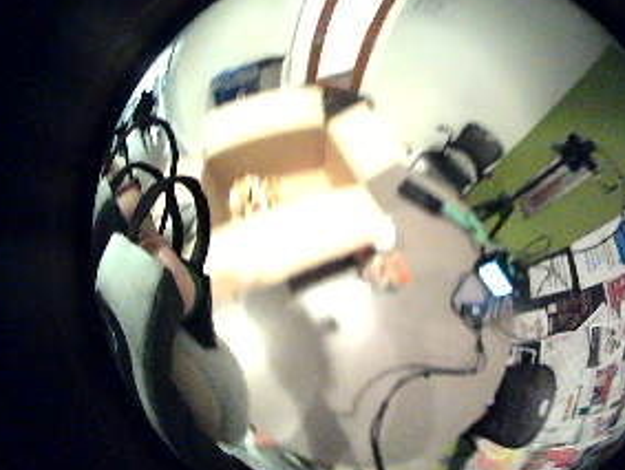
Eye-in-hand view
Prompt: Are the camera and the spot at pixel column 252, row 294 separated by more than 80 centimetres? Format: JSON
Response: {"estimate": false}

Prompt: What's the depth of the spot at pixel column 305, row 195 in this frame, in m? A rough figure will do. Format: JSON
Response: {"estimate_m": 0.46}

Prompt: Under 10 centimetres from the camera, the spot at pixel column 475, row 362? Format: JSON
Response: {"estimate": false}

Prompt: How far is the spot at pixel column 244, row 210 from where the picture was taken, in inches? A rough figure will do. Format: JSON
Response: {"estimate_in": 17}

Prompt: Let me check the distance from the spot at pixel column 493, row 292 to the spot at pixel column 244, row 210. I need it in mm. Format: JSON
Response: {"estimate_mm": 726}

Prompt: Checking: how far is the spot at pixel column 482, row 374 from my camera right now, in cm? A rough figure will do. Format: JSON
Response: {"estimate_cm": 24}

